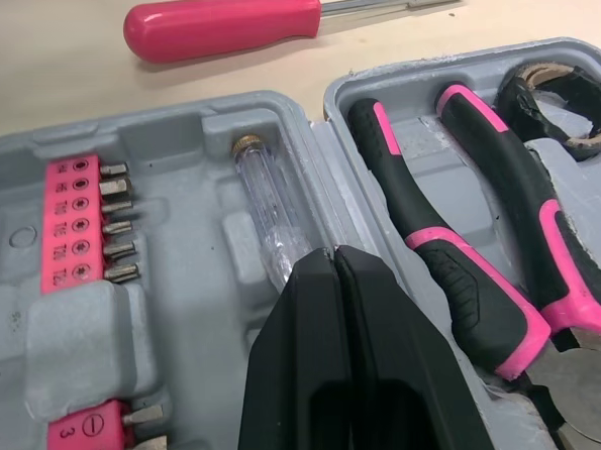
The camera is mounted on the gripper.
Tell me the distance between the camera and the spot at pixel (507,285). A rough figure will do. 106 mm.
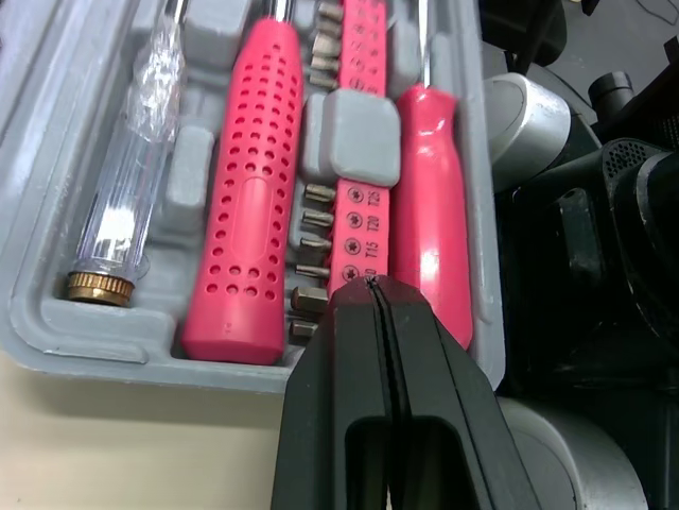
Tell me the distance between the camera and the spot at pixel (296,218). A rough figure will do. 116 mm.
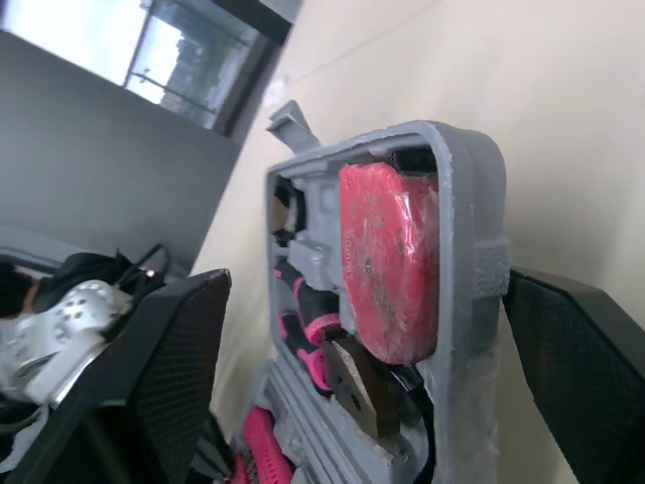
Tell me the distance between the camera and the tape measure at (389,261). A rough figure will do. 98 mm.
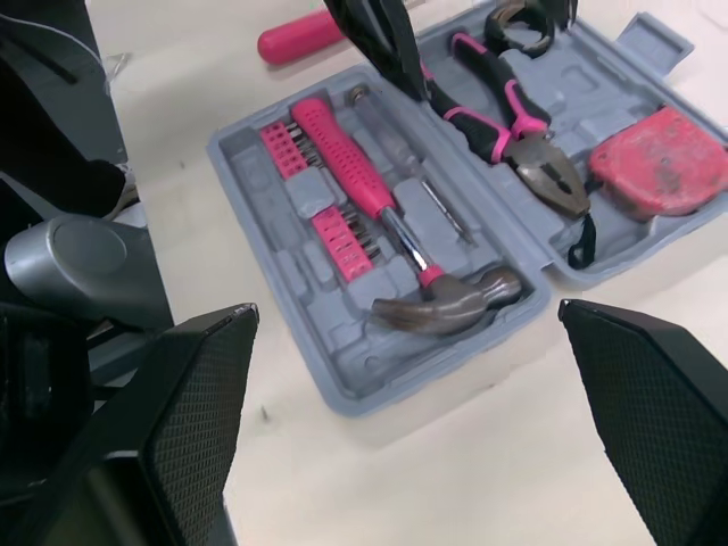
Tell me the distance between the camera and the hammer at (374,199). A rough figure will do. 240 mm.
